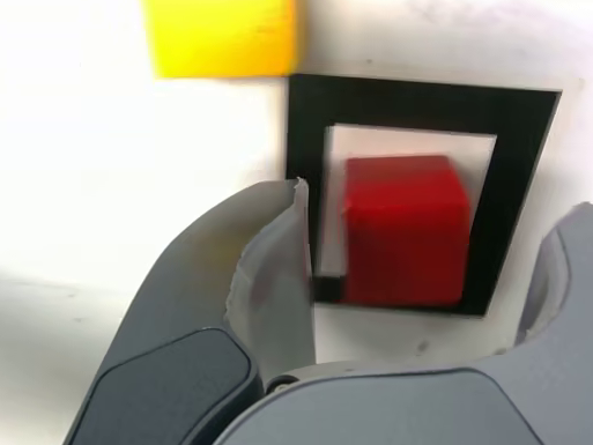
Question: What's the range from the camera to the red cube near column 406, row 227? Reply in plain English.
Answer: The range from the camera to the red cube near column 406, row 227 is 14 centimetres.

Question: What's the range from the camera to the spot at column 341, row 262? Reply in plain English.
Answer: The range from the camera to the spot at column 341, row 262 is 20 centimetres.

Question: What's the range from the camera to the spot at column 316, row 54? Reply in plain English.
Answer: The range from the camera to the spot at column 316, row 54 is 16 centimetres.

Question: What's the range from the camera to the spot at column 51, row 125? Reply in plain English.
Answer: The range from the camera to the spot at column 51, row 125 is 18 centimetres.

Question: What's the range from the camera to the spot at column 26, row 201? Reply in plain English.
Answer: The range from the camera to the spot at column 26, row 201 is 20 centimetres.

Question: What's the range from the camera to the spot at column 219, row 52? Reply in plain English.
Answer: The range from the camera to the spot at column 219, row 52 is 12 centimetres.

